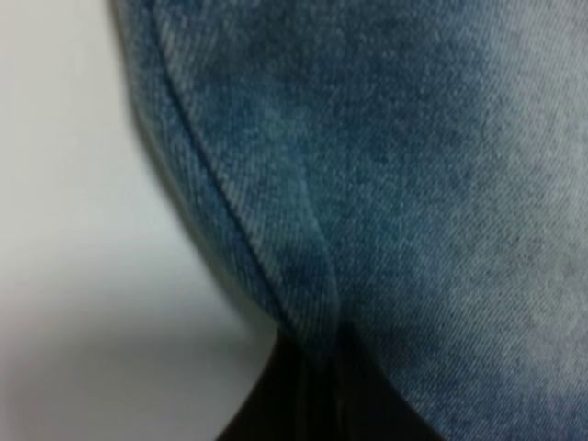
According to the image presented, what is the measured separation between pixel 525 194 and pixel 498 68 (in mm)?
29

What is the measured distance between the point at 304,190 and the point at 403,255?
27 mm

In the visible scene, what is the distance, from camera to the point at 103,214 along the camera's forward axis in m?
0.110

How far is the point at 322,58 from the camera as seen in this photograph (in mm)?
116

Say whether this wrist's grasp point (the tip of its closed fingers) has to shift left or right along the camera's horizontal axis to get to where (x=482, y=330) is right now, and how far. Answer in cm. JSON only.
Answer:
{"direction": "right", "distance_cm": 4.1}

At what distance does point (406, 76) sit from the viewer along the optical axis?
120 millimetres

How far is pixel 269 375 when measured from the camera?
3.74 inches

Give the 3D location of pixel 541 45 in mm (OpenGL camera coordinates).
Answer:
(53, 38, -122)

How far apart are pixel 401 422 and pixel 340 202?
5.1cm

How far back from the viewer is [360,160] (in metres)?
0.120

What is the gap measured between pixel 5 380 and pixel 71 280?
0.027 metres

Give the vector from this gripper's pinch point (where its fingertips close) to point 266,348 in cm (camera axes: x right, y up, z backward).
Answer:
(-0.9, 0.1, -0.7)

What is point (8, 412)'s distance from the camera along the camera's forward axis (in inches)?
4.77

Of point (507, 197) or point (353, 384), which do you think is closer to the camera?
point (353, 384)

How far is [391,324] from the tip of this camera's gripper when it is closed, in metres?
0.021

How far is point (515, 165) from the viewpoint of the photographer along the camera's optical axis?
0.126 meters

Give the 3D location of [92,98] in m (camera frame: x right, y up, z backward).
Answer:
(-0.037, 0.022, -0.102)

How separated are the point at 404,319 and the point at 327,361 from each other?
3.1cm

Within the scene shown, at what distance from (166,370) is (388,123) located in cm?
7.3

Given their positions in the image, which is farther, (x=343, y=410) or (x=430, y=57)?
(x=430, y=57)

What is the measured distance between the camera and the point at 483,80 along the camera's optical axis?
12.2cm

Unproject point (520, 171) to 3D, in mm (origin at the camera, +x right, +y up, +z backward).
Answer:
(50, 11, -127)

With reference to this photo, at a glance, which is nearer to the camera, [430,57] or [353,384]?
[353,384]

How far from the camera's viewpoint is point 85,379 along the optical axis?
0.400 feet
